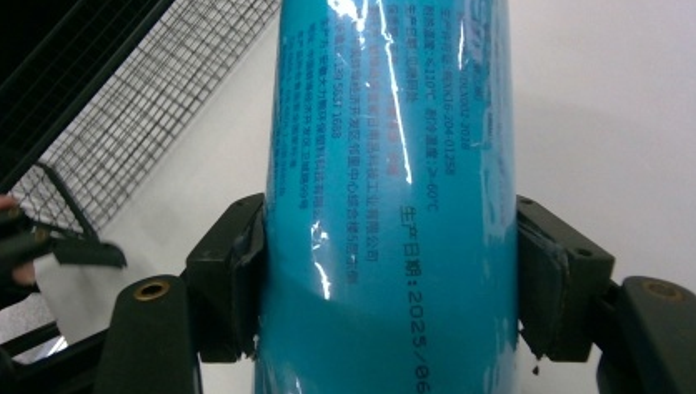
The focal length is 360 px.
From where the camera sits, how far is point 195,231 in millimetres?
267

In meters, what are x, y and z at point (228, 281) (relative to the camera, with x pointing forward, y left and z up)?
(0.067, 0.022, -0.016)

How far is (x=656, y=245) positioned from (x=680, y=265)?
11 millimetres

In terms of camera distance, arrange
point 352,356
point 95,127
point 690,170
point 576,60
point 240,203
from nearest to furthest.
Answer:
point 352,356 < point 240,203 < point 690,170 < point 576,60 < point 95,127

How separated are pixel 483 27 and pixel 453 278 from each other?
5.1cm

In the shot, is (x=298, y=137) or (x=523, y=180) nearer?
(x=298, y=137)

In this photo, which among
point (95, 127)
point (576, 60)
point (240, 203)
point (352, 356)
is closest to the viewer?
point (352, 356)

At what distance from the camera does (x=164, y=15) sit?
0.401 meters

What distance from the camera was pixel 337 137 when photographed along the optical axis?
7.0cm

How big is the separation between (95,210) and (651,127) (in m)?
0.404

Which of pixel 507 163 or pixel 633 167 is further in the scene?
pixel 633 167

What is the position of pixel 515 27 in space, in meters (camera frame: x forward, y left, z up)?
(0.228, -0.106, 0.108)

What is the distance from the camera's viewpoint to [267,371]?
7.3cm

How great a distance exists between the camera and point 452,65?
0.070 meters

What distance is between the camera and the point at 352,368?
6.4 centimetres

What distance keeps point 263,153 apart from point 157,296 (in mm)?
214

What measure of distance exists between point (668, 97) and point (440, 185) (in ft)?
0.612

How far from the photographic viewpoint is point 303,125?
7.4 cm

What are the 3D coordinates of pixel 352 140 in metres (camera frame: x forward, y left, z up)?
(0.069, -0.001, 0.011)

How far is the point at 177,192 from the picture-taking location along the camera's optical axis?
291 mm

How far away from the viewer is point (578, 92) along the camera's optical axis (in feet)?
0.645

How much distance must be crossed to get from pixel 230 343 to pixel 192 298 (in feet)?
0.039

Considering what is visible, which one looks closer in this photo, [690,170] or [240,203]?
[240,203]
